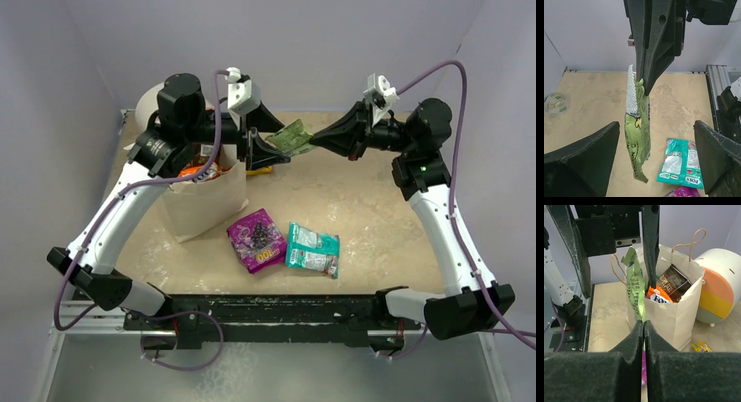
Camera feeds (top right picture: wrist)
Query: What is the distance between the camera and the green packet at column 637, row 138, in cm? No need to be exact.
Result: 12
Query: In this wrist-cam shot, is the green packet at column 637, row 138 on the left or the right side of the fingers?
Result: left
